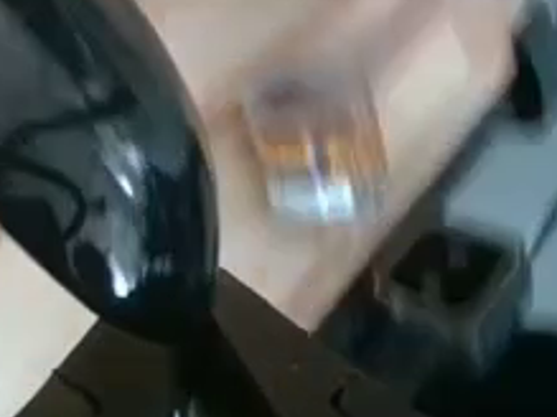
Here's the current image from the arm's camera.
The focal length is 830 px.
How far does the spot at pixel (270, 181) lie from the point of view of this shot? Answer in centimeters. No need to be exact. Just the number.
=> 28
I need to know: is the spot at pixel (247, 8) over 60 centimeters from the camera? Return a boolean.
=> False
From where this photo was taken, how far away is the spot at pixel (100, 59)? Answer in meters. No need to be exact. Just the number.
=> 0.08
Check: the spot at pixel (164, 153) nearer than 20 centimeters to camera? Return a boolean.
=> True
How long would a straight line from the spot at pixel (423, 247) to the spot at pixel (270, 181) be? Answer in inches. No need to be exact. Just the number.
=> 4
